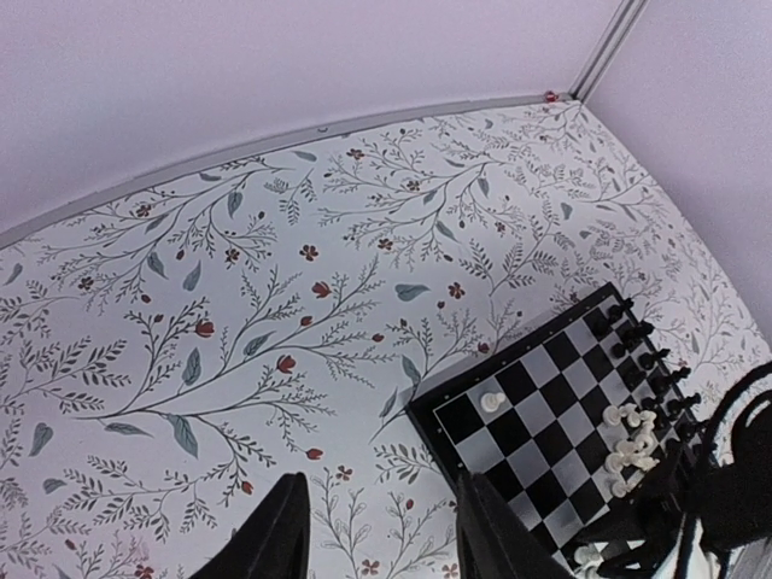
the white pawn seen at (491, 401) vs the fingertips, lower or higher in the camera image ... higher
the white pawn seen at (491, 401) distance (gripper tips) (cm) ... 24.2
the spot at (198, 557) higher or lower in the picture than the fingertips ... lower
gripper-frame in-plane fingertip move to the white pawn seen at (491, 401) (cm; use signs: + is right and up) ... 8.7, -13.3
